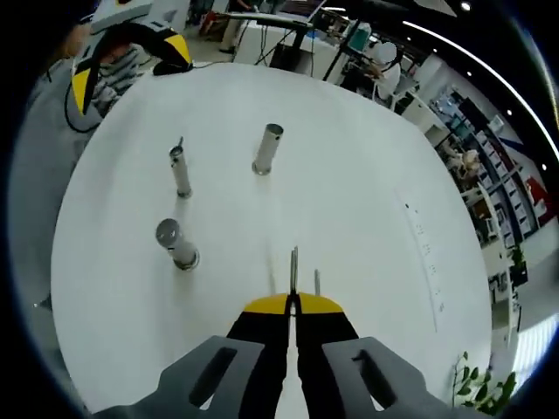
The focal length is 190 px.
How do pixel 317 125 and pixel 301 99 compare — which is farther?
pixel 301 99

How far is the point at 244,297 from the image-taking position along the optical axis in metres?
0.15

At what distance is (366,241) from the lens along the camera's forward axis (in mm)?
234

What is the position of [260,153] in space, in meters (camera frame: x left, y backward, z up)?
(0.032, -0.201, 0.068)

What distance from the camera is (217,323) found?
0.442ft

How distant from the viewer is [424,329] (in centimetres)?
19.7

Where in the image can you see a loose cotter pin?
[295,266]

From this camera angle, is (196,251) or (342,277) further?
(342,277)

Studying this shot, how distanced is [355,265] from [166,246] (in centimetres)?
20.0

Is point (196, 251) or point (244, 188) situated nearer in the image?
point (196, 251)

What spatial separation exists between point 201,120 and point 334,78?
83.02 inches

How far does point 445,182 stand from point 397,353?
2.172ft

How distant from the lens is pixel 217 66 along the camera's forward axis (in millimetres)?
352

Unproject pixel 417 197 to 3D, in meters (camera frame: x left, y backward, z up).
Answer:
(-0.295, -0.349, 0.035)

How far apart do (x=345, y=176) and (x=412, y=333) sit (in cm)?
27.4

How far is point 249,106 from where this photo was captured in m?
0.29

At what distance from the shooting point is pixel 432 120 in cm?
221.9

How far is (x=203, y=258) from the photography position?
0.519 feet
